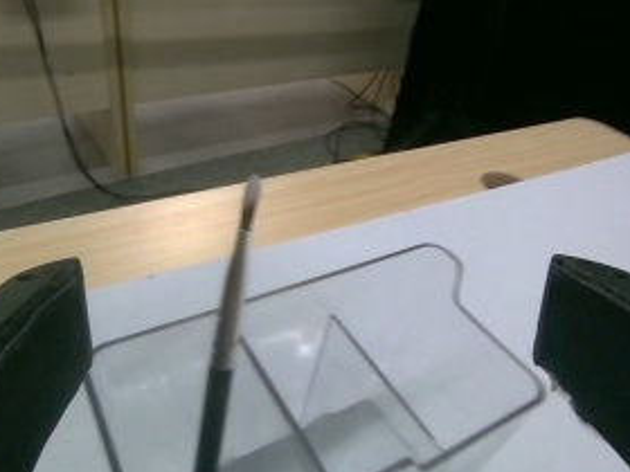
Input: How far back from the lens is the spot at [583, 255]? Roughly is fine.
Output: It's about 380 millimetres away.
Input: Any idea how far the spot at [59, 318] is from the spot at [181, 109]? Roughly is fine.
Output: I get 1948 millimetres.
Input: Determine whether the spot at [196, 275] is positioned at a distance of less than 600 millimetres from the camera. Reply YES or NO.
Output: YES
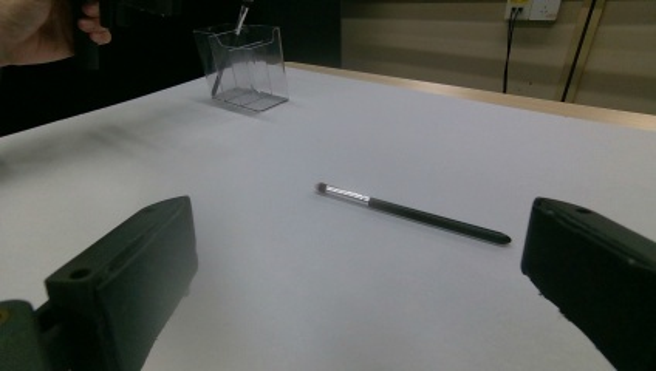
Input: How far back from the lens is the spot at [630, 122]? Roughly is fine.
Output: It's about 391 millimetres away.
Input: Any idea how far the spot at [545, 342] is from the spot at [438, 340]? Roughly is fine.
Output: I get 52 millimetres.
Input: Determine whether the spot at [283, 33] is positioned at a distance of less than 600 millimetres from the camera. Reply YES or NO.
Output: NO
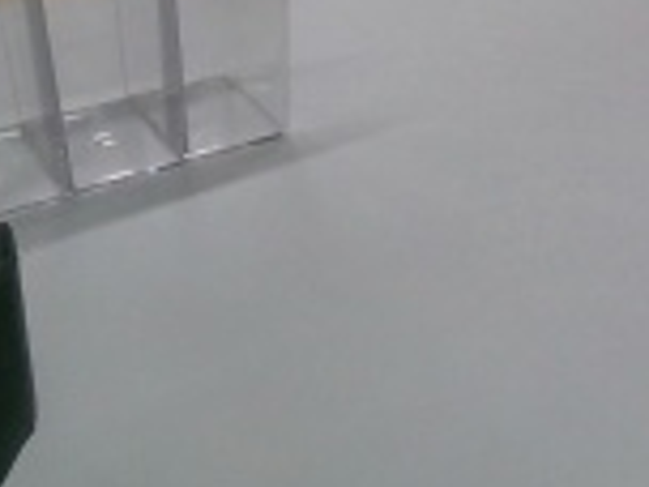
Input: How far back from the lens is the spot at [108, 484]? Roughly is fine.
Output: It's about 220 millimetres away.
Input: Any idea how far the spot at [535, 155] is from the spot at [108, 484]? Roughly is fine.
Output: I get 194 millimetres.
Input: Determine whether the spot at [454, 121] is positioned at a distance of less than 300 millimetres from the camera. Reply YES or NO.
Output: NO
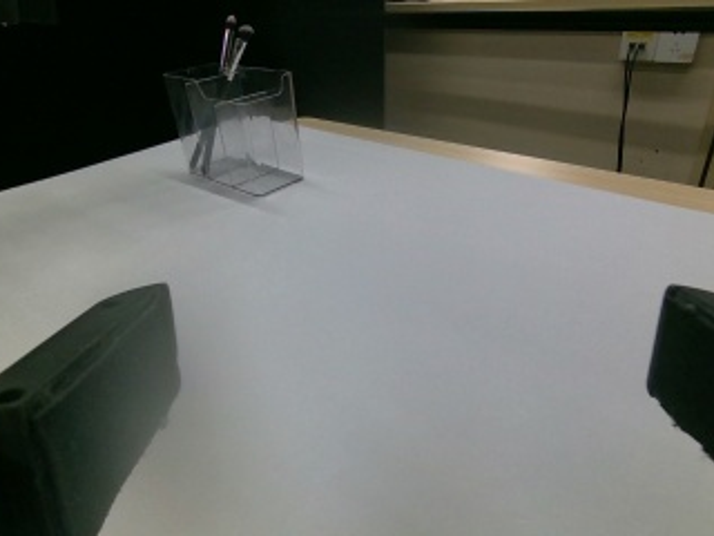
Input: How far back from the lens is the spot at [253, 45]? Roughly is fine.
Output: It's about 1013 millimetres away.
Input: Any idea how far the spot at [253, 45] is from the spot at [563, 226]? Roughly is fine.
Output: I get 869 millimetres.
Input: Determine whether the spot at [563, 226] is positioned at a distance of less than 200 millimetres from the camera. Reply YES or NO.
Output: NO
